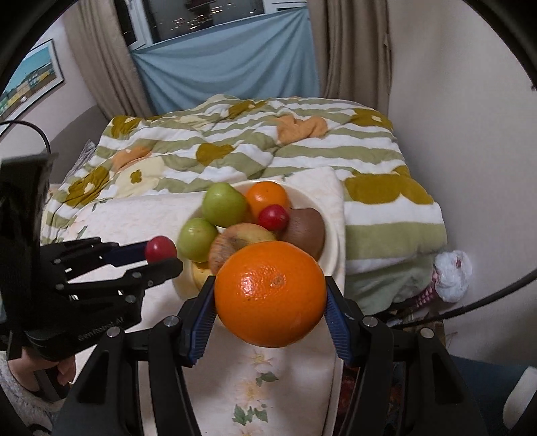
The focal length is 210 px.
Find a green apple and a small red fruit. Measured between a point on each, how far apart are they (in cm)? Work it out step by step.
Green apple: pixel (224, 206), depth ≈ 22.0 cm
Small red fruit: pixel (273, 217), depth ≈ 21.3 cm
Gap in the image plane ≈ 5.4 cm
Depth gap = 22.0 - 21.3 = 0.7 cm
Total distance = √(gap in the image plane² + depth gap²) = √(5.4² + 0.7²) = 5.4 cm
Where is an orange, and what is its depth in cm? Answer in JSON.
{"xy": [271, 286], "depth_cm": 8.7}
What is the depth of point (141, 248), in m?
0.165
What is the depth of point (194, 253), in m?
0.227
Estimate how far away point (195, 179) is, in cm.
59.0
